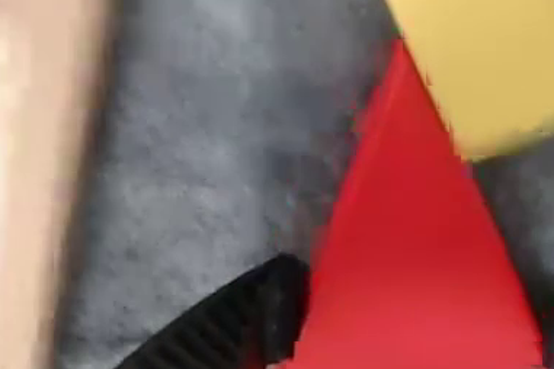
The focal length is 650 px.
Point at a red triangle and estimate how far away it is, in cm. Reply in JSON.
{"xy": [418, 334], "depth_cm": 11.7}
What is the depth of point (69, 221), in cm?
11.0
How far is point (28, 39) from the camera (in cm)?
9.3
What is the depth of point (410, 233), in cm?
10.7
